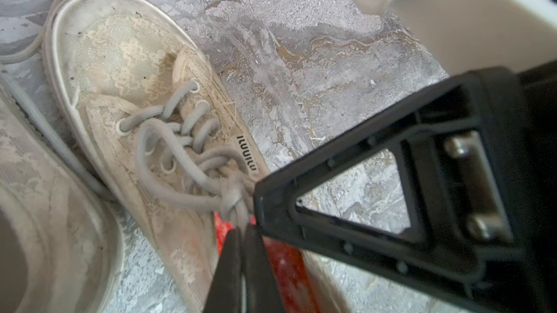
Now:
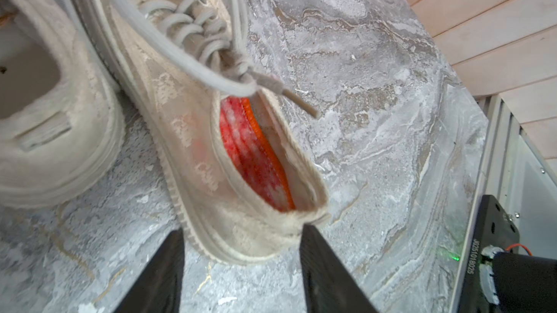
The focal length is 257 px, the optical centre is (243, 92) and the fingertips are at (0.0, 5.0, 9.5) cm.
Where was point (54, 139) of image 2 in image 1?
out of view
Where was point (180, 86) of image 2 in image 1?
[175, 208]
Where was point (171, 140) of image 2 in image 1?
[174, 272]
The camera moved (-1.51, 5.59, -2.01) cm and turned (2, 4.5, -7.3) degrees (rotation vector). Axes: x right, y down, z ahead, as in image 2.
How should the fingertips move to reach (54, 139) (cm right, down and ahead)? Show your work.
Match in image 1: out of view, so can't triangulate
Estimated depth ≈ 9.1 cm
Right of the camera = (x - centre x) · depth / focal length = (54 - 243) · 9.1 / 257 = -6.7 cm
Down from the camera = (y - centre y) · depth / focal length = (139 - 92) · 9.1 / 257 = 1.7 cm
From the fingertips = (right, down, depth) - fingertips = (-6.7, 1.7, 9.1) - (0.0, 5.0, 9.5) = (-6.7, -3.3, -0.4) cm
Between the fingers? no
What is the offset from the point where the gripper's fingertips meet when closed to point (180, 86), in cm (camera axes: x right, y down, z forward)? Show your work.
Match in image 1: (175, 208)
Lens distortion: small
Corrected for the turn = (175, 208) rotated by (-2, -4.5, 7.3) degrees = (136, 211)
Shift in y = 211 - 86 = 125 px
Pixels from centre = 211 - 92 = 119 px
Depth = (focal length · move down - pixels from centre · move ahead) / shift = (257 · 5.59 - 119 · (-2.01)) / 125 = (1436.63 - (-239.19)) / 125 = 1675.82 / 125 = 13.4 cm
Right of the camera = (x - centre x) · depth / focal length = (180 - 243) · 13.4 / 257 = -3.3 cm
Down from the camera = (y - centre y) · depth / focal length = (86 - 92) · 13.4 / 257 = -0.3 cm
From the fingertips = (right, down, depth) - fingertips = (-3.3, -0.3, 13.4) - (0.0, 5.0, 9.5) = (-3.3, -5.3, 3.9) cm
Between the fingers? no
